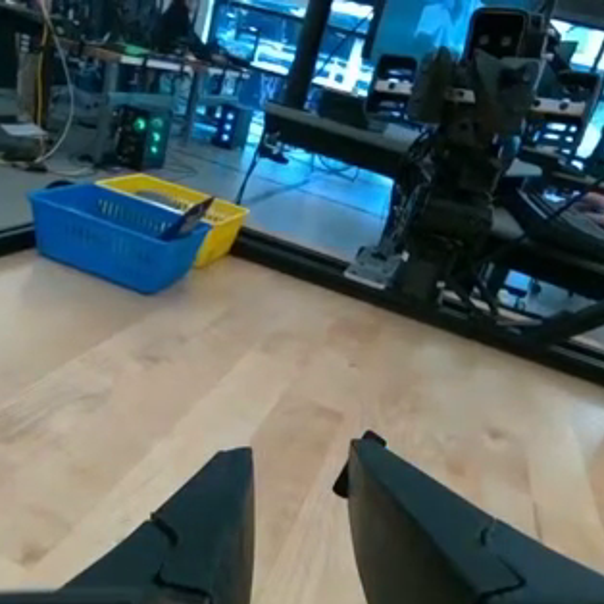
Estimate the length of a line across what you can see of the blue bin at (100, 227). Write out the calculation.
Actual span ≈ 15.7 cm
Edge pixels: (32, 204), (190, 264)
Apparent span = √((190 - 32)² + (264 - 204)²) = 169 px
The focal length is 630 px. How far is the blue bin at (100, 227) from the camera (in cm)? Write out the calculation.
Distance = focal length · actual span / apparent span = 630 · 15.7 / 169 = 58.5 cm
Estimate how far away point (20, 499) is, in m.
0.308
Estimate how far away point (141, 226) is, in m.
0.664
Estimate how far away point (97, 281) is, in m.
0.580
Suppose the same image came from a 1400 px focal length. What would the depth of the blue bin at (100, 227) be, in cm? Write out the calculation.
Distance = focal length · actual span / apparent span = 1400 · 15.7 / 169 = 130.1 cm
